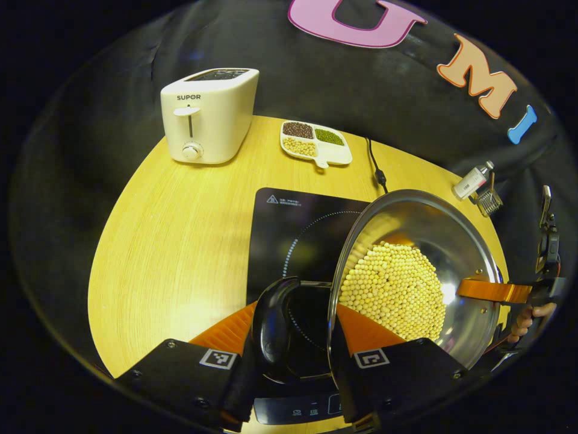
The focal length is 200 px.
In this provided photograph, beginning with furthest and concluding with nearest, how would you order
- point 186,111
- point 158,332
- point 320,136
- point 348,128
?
point 348,128 > point 320,136 > point 186,111 > point 158,332

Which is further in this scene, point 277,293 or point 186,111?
point 186,111

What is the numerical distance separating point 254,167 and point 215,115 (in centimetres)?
12.2

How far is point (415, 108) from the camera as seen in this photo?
0.34m

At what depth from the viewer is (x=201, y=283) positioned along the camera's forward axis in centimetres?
18.5

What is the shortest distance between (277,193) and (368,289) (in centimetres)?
15.3

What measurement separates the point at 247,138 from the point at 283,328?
1.196 feet

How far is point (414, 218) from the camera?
180 mm

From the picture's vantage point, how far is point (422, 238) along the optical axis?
0.637 ft

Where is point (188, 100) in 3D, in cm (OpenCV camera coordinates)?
(-12.7, -16.5, 17.3)

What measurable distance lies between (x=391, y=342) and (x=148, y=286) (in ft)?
0.77

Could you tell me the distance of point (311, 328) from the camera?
0.452ft

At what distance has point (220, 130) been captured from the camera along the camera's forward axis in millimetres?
226

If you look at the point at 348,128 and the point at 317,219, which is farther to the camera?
the point at 348,128

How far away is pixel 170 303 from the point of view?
0.529 ft

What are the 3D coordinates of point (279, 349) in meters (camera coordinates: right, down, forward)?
(-0.006, 0.084, 0.083)

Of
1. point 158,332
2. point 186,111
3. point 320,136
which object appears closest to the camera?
point 158,332

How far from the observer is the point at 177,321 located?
152 millimetres

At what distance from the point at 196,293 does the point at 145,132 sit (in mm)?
485

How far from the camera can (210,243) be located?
0.21 m

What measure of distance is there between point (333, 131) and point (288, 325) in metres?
0.46

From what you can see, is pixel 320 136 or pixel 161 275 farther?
pixel 320 136

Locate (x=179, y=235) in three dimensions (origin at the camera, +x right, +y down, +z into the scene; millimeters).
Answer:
(-136, 25, 209)
